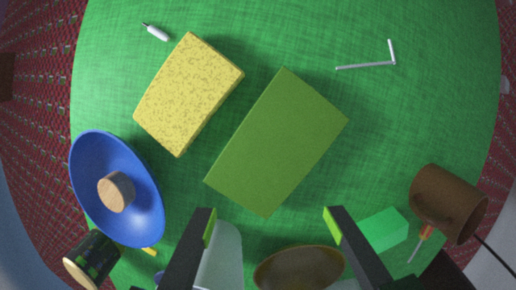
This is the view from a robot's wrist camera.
What's the straight-line gap from fingertip to the sponge at (187, 93)? Measure in mm. No need to be exact. Write numbers in words.
=> one hundred twenty-four millimetres
In the wrist view, how should the gripper be shifted to sit in line with the cup at (222, 260)? Measure in mm. No need to be exact. Write numbers in words.
=> left: forty-four millimetres / down: sixty-four millimetres
Which way to the hex key from the tool tip, left or right?
=> right
What's the depth of the box at (276, 144) in this frame? Measure in mm. No need to be exact. Write numbers in words.
=> one hundred sixty-five millimetres
Tell me the distance from the viewpoint to the hex key. Measure in mm. No need to be exact. Write numbers in words.
=> one hundred sixty-eight millimetres
tool tip to the bowl at (104, 160), distance please
Measure in mm. No need to be exact. Write numbers in words.
=> two hundred thirty-three millimetres
Do you know how far the fingertips are from the cylinder at (116, 191)? Measure in mm. No need to be exact. Write numbers in words.
=> one hundred eighty-eight millimetres
The block at (384, 229): lateral and vertical shift needed to align the TCP? Measure in mm. No need to be exact. Write numbers in words.
=> right: one hundred fifty-three millimetres / down: seventy millimetres
